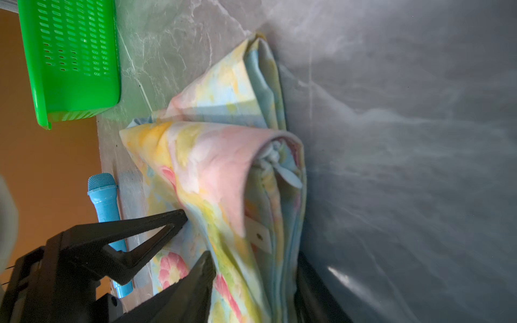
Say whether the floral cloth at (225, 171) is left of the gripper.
yes
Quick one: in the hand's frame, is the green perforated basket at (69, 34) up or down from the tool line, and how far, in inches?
up 4.7
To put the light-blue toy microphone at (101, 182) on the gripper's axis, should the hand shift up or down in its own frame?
down
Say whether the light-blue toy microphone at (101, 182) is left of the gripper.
yes
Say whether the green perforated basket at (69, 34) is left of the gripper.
yes
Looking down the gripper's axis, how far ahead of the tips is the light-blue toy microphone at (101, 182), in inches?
9.8
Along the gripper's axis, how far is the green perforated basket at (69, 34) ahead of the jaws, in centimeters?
22.8
